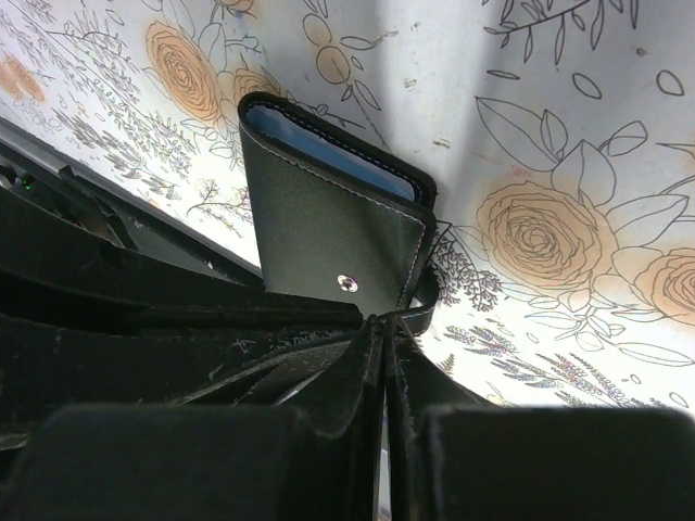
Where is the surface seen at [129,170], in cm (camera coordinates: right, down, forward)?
(-13.1, -5.4, 29.6)

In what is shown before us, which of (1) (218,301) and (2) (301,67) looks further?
(2) (301,67)

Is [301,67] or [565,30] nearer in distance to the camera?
[565,30]

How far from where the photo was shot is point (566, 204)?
0.385 feet

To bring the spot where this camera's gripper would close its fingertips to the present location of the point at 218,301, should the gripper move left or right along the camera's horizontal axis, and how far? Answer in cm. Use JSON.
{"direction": "left", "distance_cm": 4.5}

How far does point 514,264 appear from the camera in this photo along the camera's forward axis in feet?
0.469

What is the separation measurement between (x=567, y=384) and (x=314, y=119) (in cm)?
13.1

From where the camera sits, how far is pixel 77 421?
35mm

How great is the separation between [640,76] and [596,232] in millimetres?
42

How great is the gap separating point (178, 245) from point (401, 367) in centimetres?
26.7

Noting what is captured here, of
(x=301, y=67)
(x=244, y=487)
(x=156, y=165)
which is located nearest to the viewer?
(x=244, y=487)

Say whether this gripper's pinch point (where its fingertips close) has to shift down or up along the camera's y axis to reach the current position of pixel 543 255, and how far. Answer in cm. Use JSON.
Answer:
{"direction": "up", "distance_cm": 2.2}

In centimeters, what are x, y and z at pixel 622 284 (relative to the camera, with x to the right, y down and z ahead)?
(7.6, 0.7, 12.2)

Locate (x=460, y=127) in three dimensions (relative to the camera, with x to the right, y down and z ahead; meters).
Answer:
(0.030, -0.035, 0.123)

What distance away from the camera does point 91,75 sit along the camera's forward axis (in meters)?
0.239

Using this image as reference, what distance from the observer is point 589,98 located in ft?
0.317

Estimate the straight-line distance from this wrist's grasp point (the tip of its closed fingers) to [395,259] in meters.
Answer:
0.022

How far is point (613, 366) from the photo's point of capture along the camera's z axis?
145 millimetres

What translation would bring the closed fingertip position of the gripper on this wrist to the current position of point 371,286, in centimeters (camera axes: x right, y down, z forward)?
(-0.3, -1.1, 2.5)

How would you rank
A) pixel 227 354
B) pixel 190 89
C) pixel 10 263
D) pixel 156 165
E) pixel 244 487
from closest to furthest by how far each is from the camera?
pixel 244 487, pixel 10 263, pixel 227 354, pixel 190 89, pixel 156 165

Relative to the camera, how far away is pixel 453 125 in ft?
0.405

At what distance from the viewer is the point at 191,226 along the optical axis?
29.5 cm

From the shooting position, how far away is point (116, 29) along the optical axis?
19.8 cm

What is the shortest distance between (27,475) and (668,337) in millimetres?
144

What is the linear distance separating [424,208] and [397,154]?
0.74 inches

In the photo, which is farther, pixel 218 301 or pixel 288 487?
pixel 218 301
